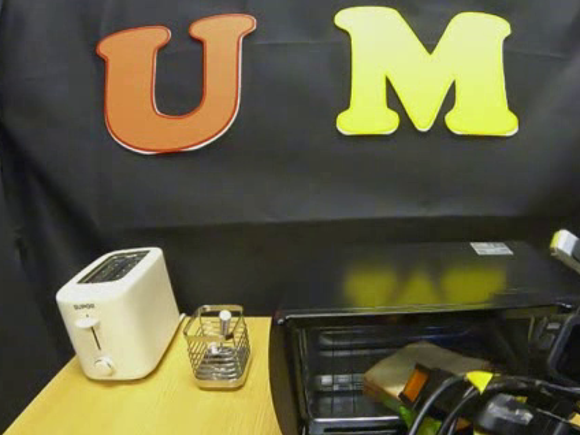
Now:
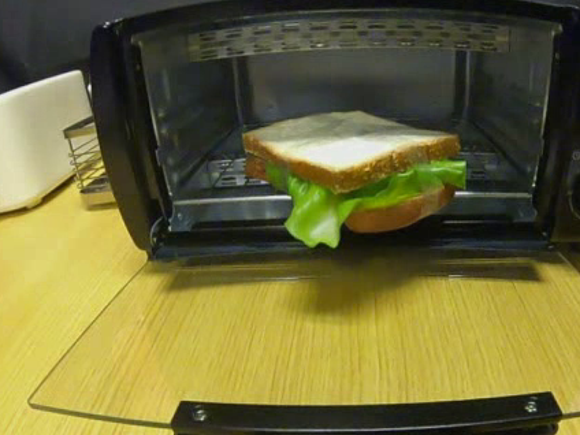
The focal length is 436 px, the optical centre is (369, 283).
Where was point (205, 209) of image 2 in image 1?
[331, 417]
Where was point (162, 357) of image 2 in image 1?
out of view
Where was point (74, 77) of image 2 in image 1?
[156, 253]
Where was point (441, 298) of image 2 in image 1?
out of view
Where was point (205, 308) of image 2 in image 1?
out of view
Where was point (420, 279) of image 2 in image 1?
out of view
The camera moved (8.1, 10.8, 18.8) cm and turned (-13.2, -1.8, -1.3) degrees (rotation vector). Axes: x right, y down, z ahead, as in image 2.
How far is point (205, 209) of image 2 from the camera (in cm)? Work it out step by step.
Same point in image 1: (331, 417)
Lens distortion: too large to triangulate
Estimated depth ≈ 26.9 cm
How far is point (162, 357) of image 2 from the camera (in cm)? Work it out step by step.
Same point in image 1: out of view, so can't triangulate
Estimated depth ≈ 21.4 cm
